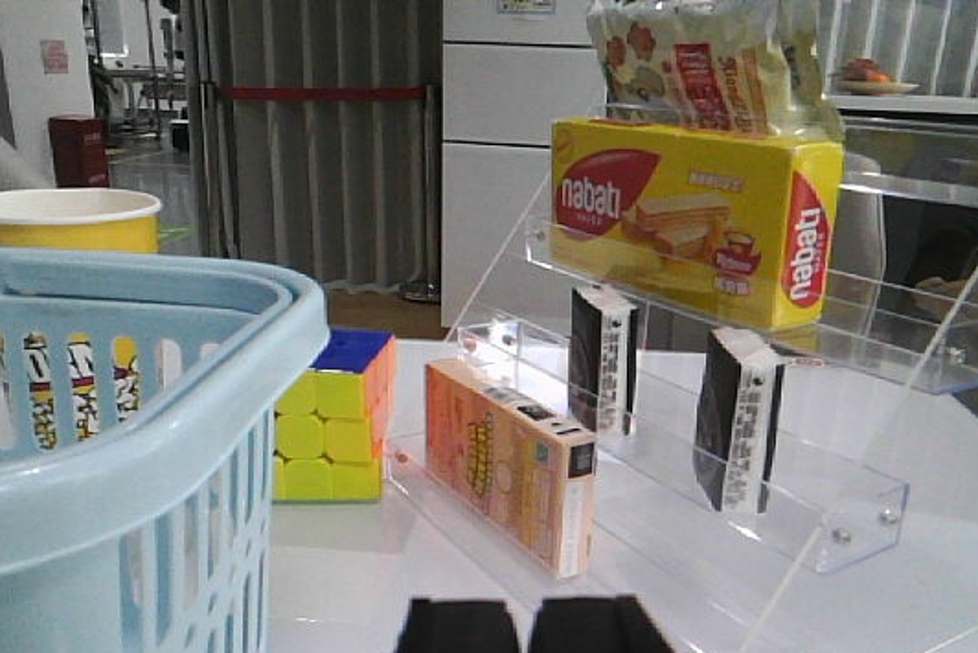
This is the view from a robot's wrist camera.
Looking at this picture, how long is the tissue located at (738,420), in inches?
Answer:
3.3 in.
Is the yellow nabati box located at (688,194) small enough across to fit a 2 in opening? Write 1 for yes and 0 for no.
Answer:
0
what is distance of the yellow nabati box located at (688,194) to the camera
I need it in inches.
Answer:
18.9 in.
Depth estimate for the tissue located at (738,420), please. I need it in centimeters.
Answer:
40.9 cm.
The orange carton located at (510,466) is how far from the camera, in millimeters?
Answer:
514 mm.
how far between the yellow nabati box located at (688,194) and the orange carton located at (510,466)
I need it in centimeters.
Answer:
17.7 cm.
